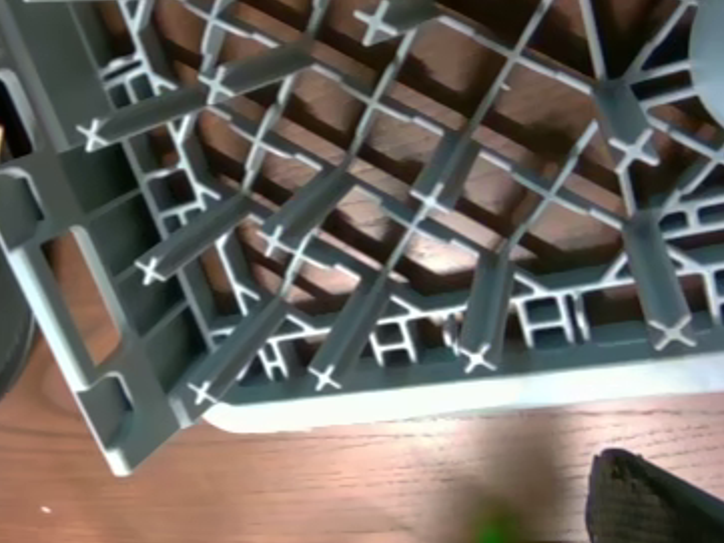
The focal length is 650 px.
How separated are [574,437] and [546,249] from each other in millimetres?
96

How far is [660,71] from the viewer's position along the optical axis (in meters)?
0.236

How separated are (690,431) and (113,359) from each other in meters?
0.255

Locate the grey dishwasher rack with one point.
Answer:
(426, 213)

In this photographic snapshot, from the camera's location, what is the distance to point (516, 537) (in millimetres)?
357

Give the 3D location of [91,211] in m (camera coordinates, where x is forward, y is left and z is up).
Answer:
(0.278, 0.122, 0.027)

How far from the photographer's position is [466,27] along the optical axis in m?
0.244

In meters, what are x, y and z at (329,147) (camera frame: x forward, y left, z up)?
(0.294, 0.015, 0.056)

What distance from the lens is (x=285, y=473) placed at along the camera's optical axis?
0.384 metres

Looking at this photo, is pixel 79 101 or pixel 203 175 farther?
pixel 203 175

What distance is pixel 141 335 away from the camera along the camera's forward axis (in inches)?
11.61

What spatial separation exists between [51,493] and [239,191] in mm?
311

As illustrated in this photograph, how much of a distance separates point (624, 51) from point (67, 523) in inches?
18.46

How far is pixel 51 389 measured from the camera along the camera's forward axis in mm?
410

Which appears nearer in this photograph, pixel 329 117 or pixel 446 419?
pixel 329 117

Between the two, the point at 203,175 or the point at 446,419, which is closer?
the point at 203,175

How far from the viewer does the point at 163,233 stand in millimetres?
316

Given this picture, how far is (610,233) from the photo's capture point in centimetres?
27.9
